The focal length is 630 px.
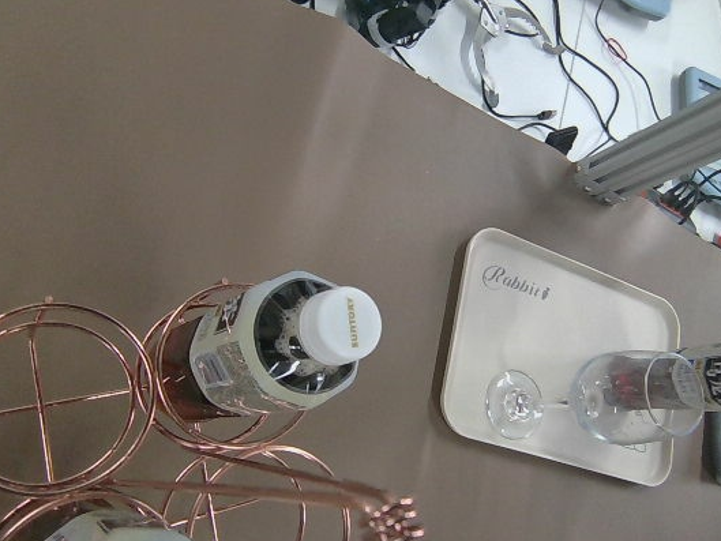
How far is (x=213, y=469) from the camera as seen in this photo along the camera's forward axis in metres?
0.52

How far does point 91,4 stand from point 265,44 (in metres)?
0.15

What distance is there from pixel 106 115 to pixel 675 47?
0.97 m

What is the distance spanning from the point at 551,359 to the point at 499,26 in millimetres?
497

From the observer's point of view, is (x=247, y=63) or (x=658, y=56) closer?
(x=247, y=63)

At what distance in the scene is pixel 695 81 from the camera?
1049 mm

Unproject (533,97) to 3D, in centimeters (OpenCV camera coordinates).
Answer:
(24.9, -24.9, 91.1)

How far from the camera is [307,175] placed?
0.61 metres

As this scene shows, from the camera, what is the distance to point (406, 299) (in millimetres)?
628

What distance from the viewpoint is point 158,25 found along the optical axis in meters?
0.58

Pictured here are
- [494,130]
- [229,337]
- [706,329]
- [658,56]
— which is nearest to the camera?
[229,337]

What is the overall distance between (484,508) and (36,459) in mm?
401

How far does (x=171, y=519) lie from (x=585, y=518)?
0.43 meters

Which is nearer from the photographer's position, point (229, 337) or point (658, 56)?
point (229, 337)

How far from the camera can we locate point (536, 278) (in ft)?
2.32

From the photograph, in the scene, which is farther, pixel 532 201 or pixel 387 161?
pixel 532 201

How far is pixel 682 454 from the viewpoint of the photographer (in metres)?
0.75

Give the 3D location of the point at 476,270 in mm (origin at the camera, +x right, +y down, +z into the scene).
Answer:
(124, 0, 673)

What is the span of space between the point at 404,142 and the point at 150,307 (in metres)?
0.31

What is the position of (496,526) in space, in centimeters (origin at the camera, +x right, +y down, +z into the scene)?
(13.5, 25.4, 61.8)

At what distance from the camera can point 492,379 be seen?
648mm

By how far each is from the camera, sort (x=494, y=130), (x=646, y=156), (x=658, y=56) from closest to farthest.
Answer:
(x=646, y=156)
(x=494, y=130)
(x=658, y=56)

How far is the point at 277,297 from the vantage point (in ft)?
1.06
